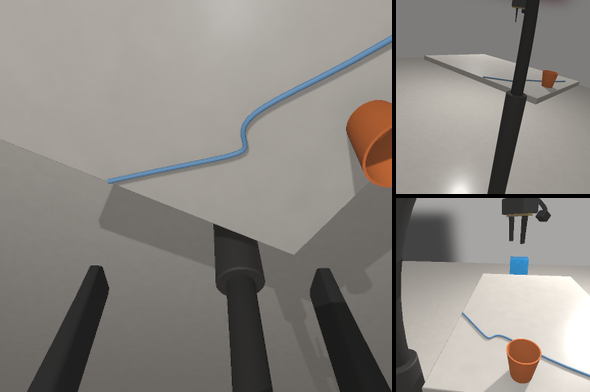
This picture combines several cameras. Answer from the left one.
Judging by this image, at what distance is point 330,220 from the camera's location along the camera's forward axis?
168.8 centimetres

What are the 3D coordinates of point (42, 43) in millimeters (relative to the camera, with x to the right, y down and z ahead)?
(-169, -168, 335)

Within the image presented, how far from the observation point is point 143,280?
6.691 feet

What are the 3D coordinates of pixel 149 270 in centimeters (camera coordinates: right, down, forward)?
(-30.2, 48.0, 196.9)

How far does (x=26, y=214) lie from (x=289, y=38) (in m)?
1.756

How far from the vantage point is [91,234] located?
1786mm

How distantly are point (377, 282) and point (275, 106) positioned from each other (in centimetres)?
207.9

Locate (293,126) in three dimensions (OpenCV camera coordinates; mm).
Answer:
(125, -88, 388)

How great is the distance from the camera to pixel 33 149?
415 millimetres

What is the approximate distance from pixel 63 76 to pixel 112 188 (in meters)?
1.263

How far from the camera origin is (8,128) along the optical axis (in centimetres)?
39.8

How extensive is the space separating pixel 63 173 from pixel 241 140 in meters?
1.350

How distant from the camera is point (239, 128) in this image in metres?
0.391

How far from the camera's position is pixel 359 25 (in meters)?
0.318

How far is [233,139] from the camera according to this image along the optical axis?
0.400 meters

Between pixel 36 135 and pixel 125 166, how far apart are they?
12.1cm

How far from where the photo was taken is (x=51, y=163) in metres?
1.498
